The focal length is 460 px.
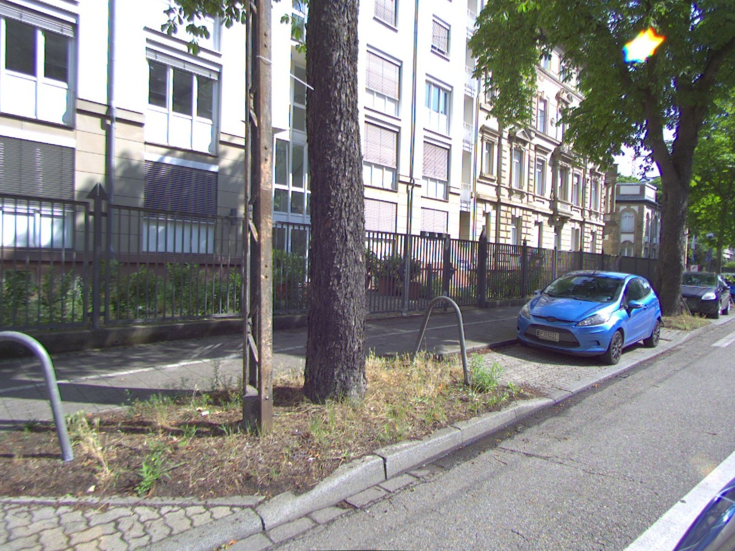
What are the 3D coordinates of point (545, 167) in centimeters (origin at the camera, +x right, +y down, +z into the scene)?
(1153, -676, 2959)

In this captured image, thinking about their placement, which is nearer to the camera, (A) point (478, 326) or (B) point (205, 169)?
(A) point (478, 326)

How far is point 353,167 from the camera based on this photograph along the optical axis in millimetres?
4186

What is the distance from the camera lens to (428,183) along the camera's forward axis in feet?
69.8

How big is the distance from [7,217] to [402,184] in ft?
45.2

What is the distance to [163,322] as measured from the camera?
27.5ft

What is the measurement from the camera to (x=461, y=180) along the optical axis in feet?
74.8

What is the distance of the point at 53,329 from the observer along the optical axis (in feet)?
21.3

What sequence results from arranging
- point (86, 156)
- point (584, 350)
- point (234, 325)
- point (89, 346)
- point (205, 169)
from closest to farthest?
point (89, 346), point (584, 350), point (234, 325), point (86, 156), point (205, 169)

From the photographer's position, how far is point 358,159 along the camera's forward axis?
4.23 metres

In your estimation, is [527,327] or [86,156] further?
[86,156]

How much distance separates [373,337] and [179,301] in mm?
3311

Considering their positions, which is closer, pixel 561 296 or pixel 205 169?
pixel 561 296

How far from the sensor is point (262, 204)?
3.42 meters

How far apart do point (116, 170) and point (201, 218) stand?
2557mm

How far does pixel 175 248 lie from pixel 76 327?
1764mm

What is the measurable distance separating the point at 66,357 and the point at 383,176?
49.0ft

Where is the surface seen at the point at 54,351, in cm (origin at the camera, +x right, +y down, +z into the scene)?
(-418, 98, 607)

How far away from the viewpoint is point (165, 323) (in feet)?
23.6

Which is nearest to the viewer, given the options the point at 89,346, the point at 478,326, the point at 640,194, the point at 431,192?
the point at 89,346

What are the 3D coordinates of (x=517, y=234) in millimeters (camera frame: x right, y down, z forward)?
(8956, -2358, 27375)

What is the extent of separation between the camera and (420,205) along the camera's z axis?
67.8 feet

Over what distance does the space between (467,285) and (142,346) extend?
41.0 ft
